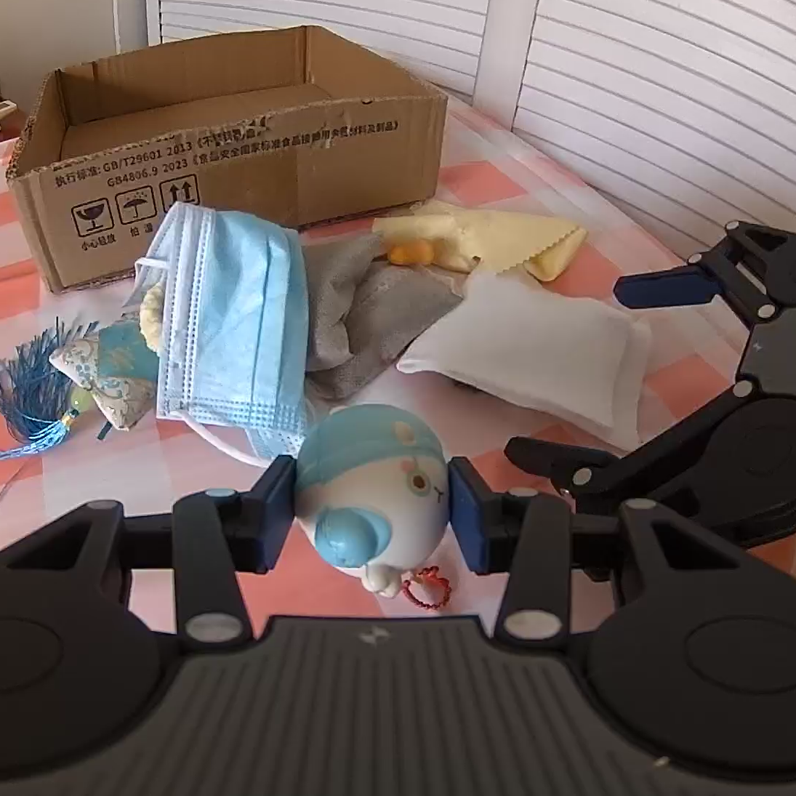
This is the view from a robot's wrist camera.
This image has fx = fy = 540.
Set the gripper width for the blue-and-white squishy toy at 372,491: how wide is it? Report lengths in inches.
1.7 in wide.

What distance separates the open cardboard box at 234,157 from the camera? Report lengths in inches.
Close to 10.4 in.

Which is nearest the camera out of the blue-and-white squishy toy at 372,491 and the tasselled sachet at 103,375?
The blue-and-white squishy toy is in front.

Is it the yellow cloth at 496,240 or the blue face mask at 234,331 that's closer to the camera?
the blue face mask

